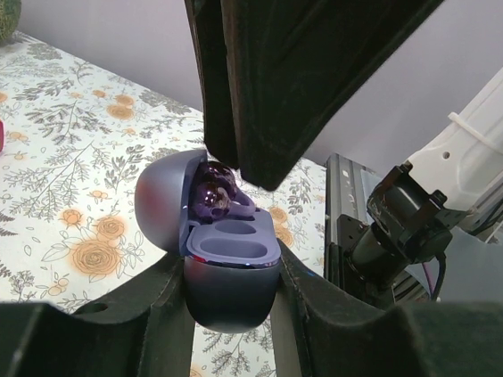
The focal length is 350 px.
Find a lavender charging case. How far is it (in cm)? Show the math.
Location: (248, 249)
Endpoints: (166, 156), (263, 320)
Size in pixels = √((263 - 166)² + (320 - 156)²) = 191 px
Real size ≈ 5.4 cm
Distance = focal length × real size / size in pixels = 350 × 5.4 / 191 = 9.9 cm
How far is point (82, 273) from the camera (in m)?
0.311
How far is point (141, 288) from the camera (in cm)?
8.9
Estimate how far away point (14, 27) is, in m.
0.539
